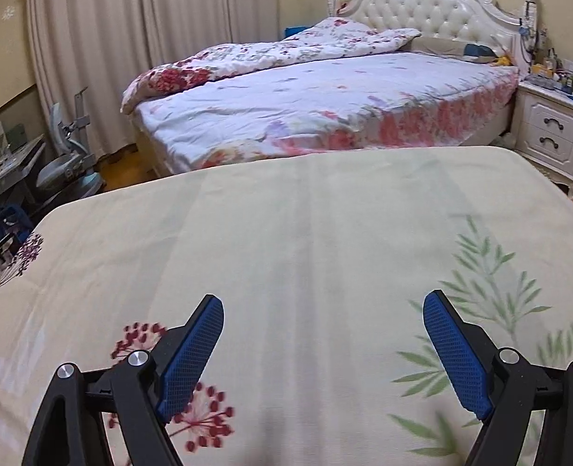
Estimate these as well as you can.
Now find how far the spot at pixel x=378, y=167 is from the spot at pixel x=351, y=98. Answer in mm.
370 millimetres
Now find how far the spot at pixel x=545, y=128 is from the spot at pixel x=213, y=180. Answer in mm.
1680 millimetres
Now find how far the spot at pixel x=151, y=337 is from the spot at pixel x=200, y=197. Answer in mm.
172 millimetres
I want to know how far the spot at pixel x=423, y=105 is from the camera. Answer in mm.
635 millimetres
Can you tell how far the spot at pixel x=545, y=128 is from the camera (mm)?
1005 millimetres
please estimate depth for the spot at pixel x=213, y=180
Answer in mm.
336 millimetres
